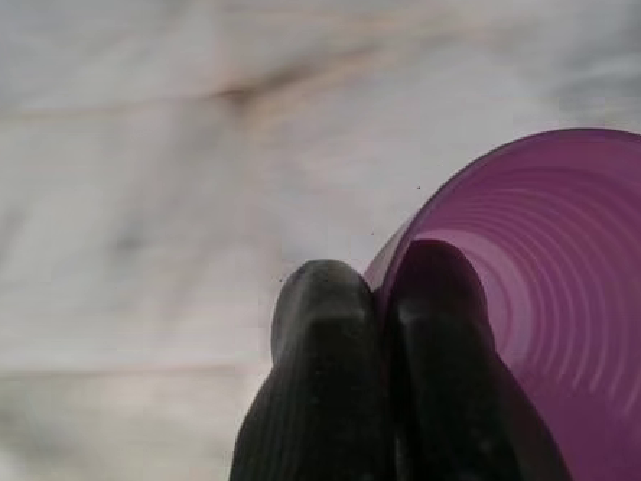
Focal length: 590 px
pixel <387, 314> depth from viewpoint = 7.6 centimetres.
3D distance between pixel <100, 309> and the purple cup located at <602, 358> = 75.5 centimetres.
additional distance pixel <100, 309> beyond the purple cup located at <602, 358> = 66.3 centimetres.
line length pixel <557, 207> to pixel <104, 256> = 74.6 centimetres.
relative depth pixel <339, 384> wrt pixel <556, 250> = -6.9 centimetres.
